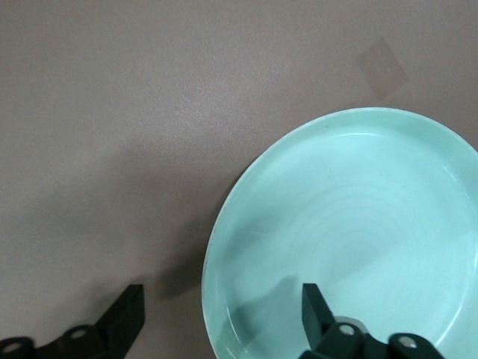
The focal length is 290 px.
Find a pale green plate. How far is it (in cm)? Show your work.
Location: (359, 206)
Opposite edges: (340, 112), (340, 315)
Apparent span = 315 − 112 = 203 px
Physical span ≈ 11.9 cm
Depth = focal length × physical span / apparent span = 290 × 11.9 / 203 = 17.0 cm
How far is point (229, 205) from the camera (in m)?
0.155
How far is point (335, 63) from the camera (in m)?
0.163
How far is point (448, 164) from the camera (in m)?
0.172
